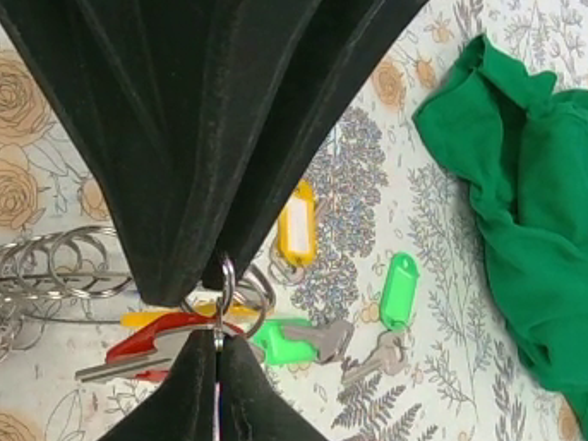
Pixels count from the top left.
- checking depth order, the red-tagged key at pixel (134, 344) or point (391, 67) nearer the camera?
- the red-tagged key at pixel (134, 344)
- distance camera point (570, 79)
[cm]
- 57.0 cm
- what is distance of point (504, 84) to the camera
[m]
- 0.452 m
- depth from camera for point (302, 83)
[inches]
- 4.7 in
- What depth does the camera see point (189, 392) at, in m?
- 0.103 m
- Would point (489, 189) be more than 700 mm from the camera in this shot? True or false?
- false
